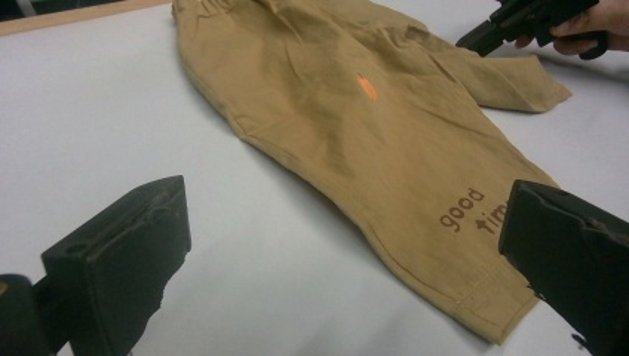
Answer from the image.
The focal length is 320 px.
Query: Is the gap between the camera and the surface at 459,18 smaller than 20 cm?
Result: no
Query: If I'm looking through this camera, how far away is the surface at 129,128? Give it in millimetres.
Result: About 232 mm.
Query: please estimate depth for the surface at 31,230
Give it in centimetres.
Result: I'd say 17.0 cm.
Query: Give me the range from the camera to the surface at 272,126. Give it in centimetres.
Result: About 24.2 cm.
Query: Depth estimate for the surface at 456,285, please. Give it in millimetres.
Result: I'd say 166 mm.
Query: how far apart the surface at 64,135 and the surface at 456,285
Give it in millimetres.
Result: About 267 mm, straight-line.
